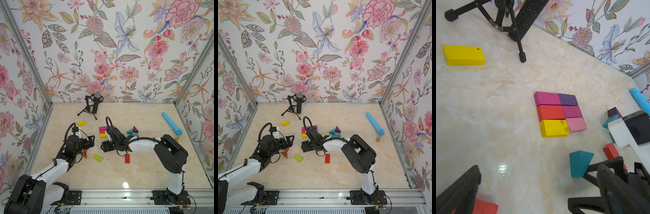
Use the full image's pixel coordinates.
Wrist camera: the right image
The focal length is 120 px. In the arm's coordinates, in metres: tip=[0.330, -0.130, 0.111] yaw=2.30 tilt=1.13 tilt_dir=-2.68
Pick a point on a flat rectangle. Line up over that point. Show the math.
Flat rectangle: at (559, 113)
Going straight down, the gripper lands at: (504, 179)
Offset right in the image: about 0.096 m
Offset up in the image: about 0.118 m
Image right, in the arm's axes = (cos(yaw), sin(yaw)) = (cos(2.30), sin(2.30)) = (-0.666, 0.746)
Image up, in the arm's axes = (-sin(yaw), cos(yaw)) = (-0.746, -0.666)
Move = offset right * image right + offset up * image up = 0.096 * (-0.666, 0.746) + 0.118 * (-0.746, -0.666) = (-0.152, -0.007) m
Goal = tip + move = (0.330, -0.130) + (-0.152, -0.007) = (0.178, -0.137) m
Distance to move = sqrt((-0.152)^2 + (-0.007)^2) = 0.152 m
Lined up before moving (within 0.02 m)? 0.152 >= 0.02, so no
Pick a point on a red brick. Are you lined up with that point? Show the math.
Red brick: at (484, 206)
Going straight down, the gripper lands at: (504, 179)
Offset right in the image: about -0.022 m
Offset up in the image: about -0.026 m
Image right, in the arm's axes = (cos(yaw), sin(yaw)) = (cos(2.30), sin(2.30)) = (-0.666, 0.746)
Image up, in the arm's axes = (-sin(yaw), cos(yaw)) = (-0.746, -0.666)
Move = offset right * image right + offset up * image up = -0.022 * (-0.666, 0.746) + (-0.026) * (-0.746, -0.666) = (0.034, 0.001) m
Goal = tip + move = (0.330, -0.130) + (0.034, 0.001) = (0.364, -0.129) m
Distance to move = sqrt(0.034^2 + 0.001^2) = 0.034 m
Lined up (within 0.02 m)? 0.034 >= 0.02, so no
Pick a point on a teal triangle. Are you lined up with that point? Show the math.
Teal triangle: at (579, 162)
Going straight down, the gripper lands at: (504, 179)
Offset right in the image: about 0.122 m
Offset up in the image: about 0.026 m
Image right, in the arm's axes = (cos(yaw), sin(yaw)) = (cos(2.30), sin(2.30)) = (-0.666, 0.746)
Image up, in the arm's axes = (-sin(yaw), cos(yaw)) = (-0.746, -0.666)
Move = offset right * image right + offset up * image up = 0.122 * (-0.666, 0.746) + 0.026 * (-0.746, -0.666) = (-0.101, 0.074) m
Goal = tip + move = (0.330, -0.130) + (-0.101, 0.074) = (0.229, -0.056) m
Distance to move = sqrt((-0.101)^2 + 0.074^2) = 0.125 m
Lined up (within 0.02 m)? 0.125 >= 0.02, so no
